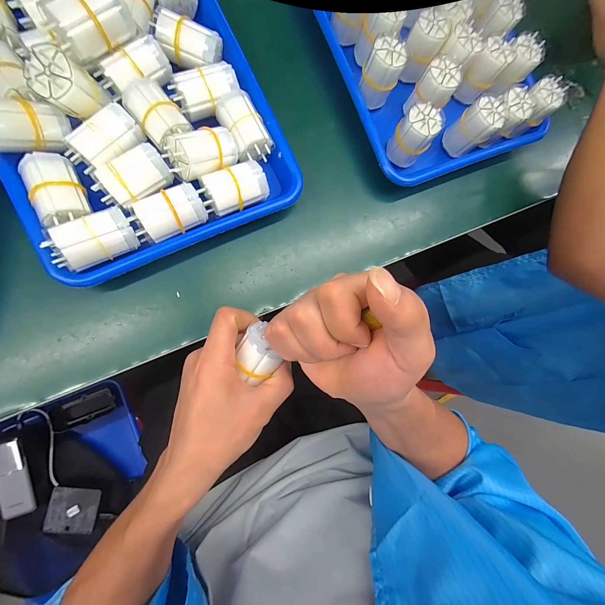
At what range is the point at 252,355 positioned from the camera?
22.1 cm

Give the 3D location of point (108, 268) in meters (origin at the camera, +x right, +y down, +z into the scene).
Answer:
(-0.171, -0.029, 0.251)

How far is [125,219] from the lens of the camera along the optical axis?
24.5cm

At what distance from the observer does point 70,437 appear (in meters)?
0.530

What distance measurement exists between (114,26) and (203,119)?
0.293 feet

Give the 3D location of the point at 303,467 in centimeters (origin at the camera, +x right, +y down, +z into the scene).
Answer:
(0.2, 21.5, 36.7)

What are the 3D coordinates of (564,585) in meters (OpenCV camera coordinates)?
(0.174, 0.188, 0.187)

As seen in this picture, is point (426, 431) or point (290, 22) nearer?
point (426, 431)

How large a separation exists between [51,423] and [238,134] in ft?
1.987

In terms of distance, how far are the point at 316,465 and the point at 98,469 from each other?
453mm

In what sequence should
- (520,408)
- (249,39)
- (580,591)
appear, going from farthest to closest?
1. (520,408)
2. (249,39)
3. (580,591)

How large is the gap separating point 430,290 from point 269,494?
50.1cm

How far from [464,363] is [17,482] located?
2.973ft

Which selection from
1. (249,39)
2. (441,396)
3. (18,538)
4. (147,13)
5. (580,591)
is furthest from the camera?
(441,396)

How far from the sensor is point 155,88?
0.261 meters

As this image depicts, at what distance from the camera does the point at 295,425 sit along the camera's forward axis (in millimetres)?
418

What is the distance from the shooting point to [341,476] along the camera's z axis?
0.362 m

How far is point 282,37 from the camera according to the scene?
0.326 metres

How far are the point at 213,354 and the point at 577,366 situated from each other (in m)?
0.564

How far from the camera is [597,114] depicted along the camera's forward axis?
1.030 ft

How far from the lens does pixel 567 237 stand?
31.7cm

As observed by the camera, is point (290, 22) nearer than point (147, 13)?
No
